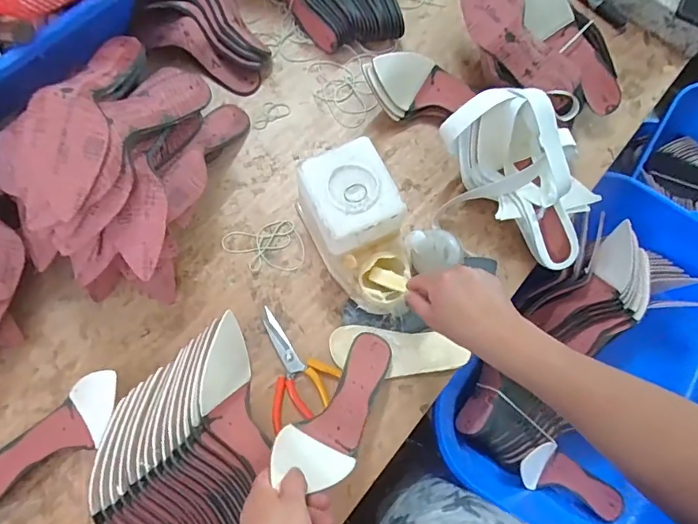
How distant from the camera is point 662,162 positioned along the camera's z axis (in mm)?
1273

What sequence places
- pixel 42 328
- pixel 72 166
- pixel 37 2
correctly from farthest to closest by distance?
pixel 42 328 > pixel 37 2 > pixel 72 166

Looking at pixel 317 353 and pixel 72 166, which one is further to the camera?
pixel 317 353

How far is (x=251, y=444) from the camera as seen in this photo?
0.563 meters

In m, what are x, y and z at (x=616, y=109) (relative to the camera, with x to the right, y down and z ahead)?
(0.412, -0.235, 0.725)

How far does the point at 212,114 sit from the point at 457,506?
62.7 cm

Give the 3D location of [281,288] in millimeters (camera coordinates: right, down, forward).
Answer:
(-94, 37, 652)

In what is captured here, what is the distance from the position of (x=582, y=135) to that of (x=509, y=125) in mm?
236

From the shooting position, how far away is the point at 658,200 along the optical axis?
81.9cm

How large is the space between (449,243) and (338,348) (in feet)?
0.668

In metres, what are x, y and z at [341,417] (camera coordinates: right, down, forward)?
(-0.009, 0.183, 0.552)

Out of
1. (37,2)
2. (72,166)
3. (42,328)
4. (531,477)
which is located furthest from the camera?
(531,477)

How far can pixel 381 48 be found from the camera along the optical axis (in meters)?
0.784

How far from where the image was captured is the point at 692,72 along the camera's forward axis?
172.8 centimetres

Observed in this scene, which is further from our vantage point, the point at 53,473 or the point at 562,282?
the point at 562,282

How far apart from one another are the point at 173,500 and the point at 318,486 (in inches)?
7.16

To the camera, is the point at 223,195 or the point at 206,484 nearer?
the point at 206,484

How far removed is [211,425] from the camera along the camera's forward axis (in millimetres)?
563

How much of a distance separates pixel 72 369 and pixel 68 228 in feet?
0.676

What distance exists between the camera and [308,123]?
2.379 feet

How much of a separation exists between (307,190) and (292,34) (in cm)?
35.4

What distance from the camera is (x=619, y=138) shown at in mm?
754

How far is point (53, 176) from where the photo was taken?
1.600 ft
